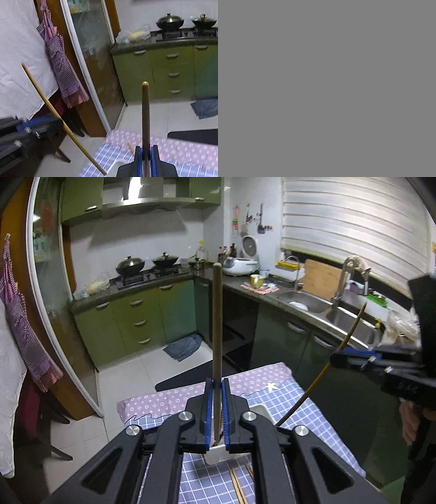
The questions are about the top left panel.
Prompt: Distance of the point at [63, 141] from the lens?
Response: About 1867 millimetres

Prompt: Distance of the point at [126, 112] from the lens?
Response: About 1989 millimetres

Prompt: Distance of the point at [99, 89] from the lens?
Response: About 1501 millimetres

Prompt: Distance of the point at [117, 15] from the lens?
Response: About 2019 millimetres

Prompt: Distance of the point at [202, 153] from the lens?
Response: About 421 millimetres

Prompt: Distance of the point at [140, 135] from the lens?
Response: About 599 millimetres

